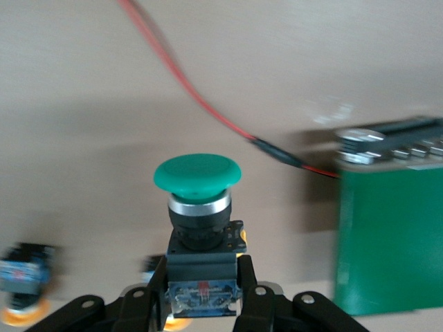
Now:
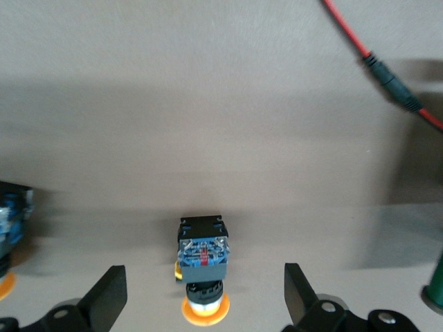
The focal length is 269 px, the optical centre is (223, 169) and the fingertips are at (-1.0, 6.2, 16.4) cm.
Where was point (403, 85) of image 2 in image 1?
[285, 152]
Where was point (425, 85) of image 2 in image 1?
[309, 147]
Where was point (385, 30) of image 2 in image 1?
[264, 118]
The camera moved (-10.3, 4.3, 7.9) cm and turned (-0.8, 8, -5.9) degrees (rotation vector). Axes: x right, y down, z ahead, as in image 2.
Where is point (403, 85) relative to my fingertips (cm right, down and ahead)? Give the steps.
In image 1: (285, 152)
Lens distortion: small
Without the rotation = (285, 152) rotated by (0.8, -8, 5.9) degrees = (248, 153)
Disparity in x = 248 - 403 = -155 px
Pixels from centre = 248 - 223 = 25 px
Depth = (focal length · move right - pixels from centre · move ahead) / disparity = (269 · (-10.3) - 25 · 7.9) / (-155) = (-2770.7 - 197.5) / (-155) = -2968.2 / (-155) = 19.1 cm
Right of the camera ≈ 12.9 cm
Down from the camera ≈ -6.0 cm
Offset = (right, down, depth) - fingertips = (12.9, -6.0, 19.1) - (-1.0, 6.2, 16.4) = (13.9, -12.2, 2.7) cm
Between the fingers? no
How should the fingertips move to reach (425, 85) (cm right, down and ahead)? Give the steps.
In image 1: (309, 147)
Lens distortion: small
Without the rotation = (309, 147) rotated by (0.8, -8, 5.9) degrees = (271, 151)
Disparity in x = 271 - 425 = -154 px
Pixels from centre = 271 - 223 = 48 px
Depth = (focal length · move right - pixels from centre · move ahead) / disparity = (269 · (-10.3) - 48 · 7.9) / (-154) = (-2770.7 - 379.2) / (-154) = -3149.9 / (-154) = 20.5 cm
Right of the camera ≈ 15.6 cm
Down from the camera ≈ -6.5 cm
Offset = (right, down, depth) - fingertips = (15.6, -6.5, 20.5) - (-1.0, 6.2, 16.4) = (16.6, -12.7, 4.1) cm
Between the fingers? no
